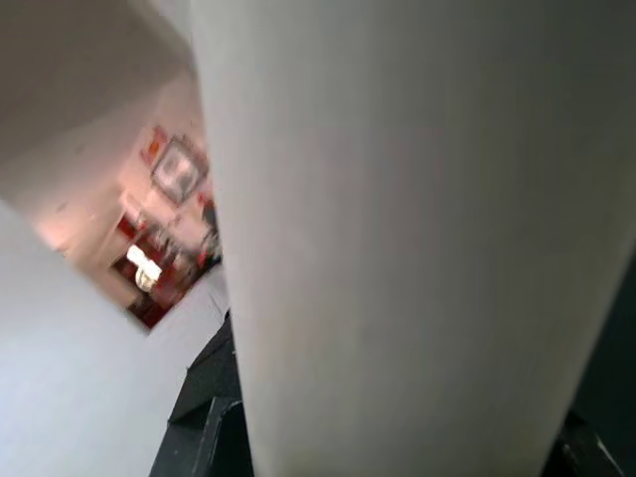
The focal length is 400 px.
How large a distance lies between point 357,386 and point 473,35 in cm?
4.4

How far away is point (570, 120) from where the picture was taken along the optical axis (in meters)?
0.04

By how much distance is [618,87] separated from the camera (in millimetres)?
40

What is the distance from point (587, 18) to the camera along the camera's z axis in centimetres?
3.7

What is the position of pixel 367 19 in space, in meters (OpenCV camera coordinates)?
(0.005, -0.020, 0.038)

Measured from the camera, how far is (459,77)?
0.127ft

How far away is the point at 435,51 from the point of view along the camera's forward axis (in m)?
0.04

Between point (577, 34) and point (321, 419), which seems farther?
point (321, 419)

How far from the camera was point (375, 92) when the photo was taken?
0.131 ft

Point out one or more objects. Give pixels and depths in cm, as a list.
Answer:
- white tube (417,229): 4.5 cm

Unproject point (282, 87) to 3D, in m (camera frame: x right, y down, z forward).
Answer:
(-0.004, -0.015, 0.043)

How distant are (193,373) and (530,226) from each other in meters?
0.06

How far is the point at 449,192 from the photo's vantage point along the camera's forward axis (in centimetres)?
4.3

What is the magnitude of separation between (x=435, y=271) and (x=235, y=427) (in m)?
0.04

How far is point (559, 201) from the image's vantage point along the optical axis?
0.04 m
